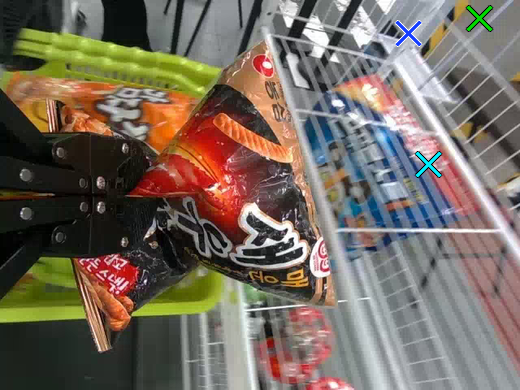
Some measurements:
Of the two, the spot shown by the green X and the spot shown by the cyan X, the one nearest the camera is the spot shown by the cyan X.
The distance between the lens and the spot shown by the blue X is 54 cm.
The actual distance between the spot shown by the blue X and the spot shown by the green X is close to 159 cm.
